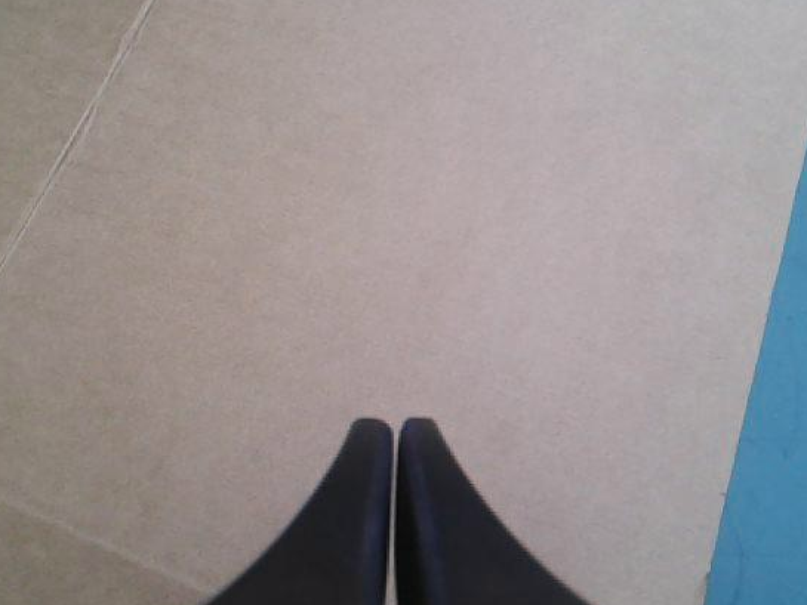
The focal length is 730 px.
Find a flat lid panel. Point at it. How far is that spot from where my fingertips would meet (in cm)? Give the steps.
Where the fingertips would meet: pixel (392, 471), depth ≈ 12.2 cm
Flat lid panel: pixel (357, 181), depth ≈ 29.2 cm
Forward = object depth − fingertip depth = 29.2 − 12.2 = 17.0 cm
Right of the fingertips ≈ -1.2 cm
Down from the fingertips ≈ -7.1 cm
Distance = √(forward² + right² + down²) = √(17.0² + (-1.2)² + (-7.1)²) = 18.5 cm
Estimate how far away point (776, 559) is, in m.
0.230
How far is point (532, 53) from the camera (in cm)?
30.4
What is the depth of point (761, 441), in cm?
24.2
